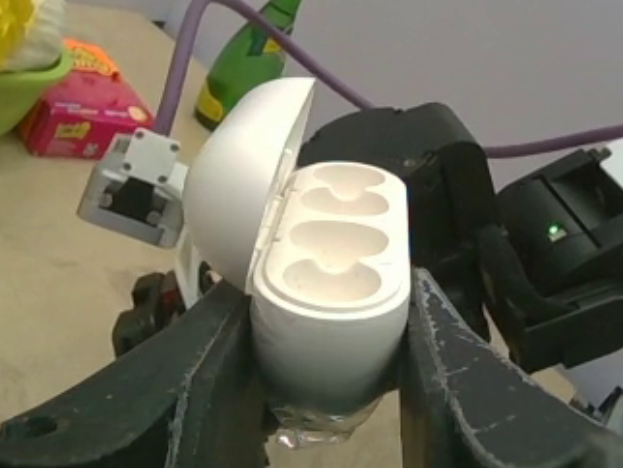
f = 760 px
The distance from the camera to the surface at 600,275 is 304 mm.
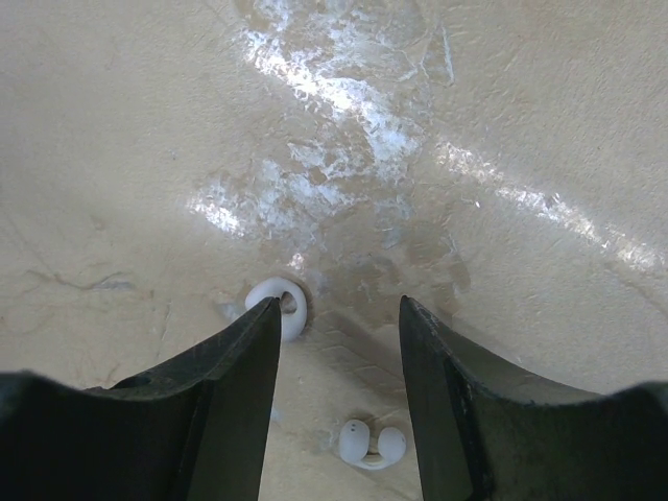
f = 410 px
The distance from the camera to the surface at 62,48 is 192 mm.
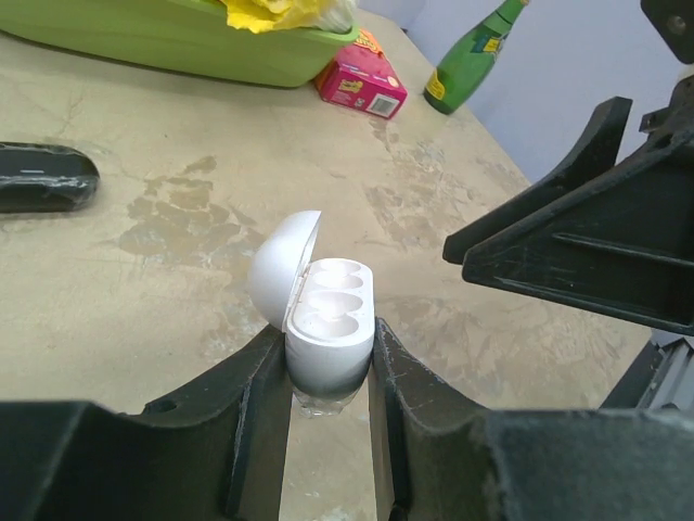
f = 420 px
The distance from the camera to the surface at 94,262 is 237 mm.
